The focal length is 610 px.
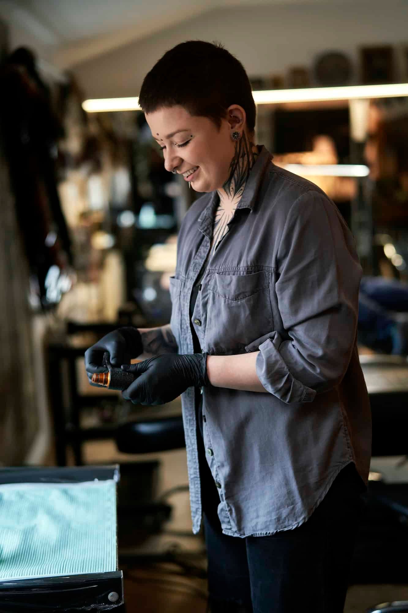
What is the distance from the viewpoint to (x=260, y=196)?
1.10m

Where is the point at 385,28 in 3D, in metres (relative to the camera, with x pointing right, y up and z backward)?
(1.25, 1.91, -4.20)

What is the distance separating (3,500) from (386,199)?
12.6 feet

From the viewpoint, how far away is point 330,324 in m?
0.99

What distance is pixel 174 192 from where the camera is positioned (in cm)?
467

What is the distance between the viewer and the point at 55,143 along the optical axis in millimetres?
3129

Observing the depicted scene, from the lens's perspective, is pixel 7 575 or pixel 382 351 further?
pixel 382 351

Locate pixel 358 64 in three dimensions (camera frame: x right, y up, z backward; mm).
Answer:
(1078, 1686, -4266)

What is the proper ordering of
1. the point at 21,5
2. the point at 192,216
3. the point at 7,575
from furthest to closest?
the point at 21,5 → the point at 192,216 → the point at 7,575

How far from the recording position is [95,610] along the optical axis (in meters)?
0.92

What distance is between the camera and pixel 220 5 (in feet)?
13.8

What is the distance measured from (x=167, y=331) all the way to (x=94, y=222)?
10.7 feet

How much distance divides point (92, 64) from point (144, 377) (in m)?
3.84

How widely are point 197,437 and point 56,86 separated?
319cm

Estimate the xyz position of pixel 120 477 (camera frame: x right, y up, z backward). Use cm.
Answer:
(-45, -93, -333)

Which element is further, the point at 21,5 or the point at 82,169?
the point at 82,169

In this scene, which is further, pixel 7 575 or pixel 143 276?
pixel 143 276

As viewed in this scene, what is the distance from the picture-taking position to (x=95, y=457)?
11.6 feet

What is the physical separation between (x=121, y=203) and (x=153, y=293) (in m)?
1.64

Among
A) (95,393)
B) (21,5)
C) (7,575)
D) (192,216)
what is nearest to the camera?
(7,575)

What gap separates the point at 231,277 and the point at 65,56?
141 inches

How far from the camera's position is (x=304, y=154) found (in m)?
4.26

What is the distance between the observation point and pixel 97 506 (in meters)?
1.16
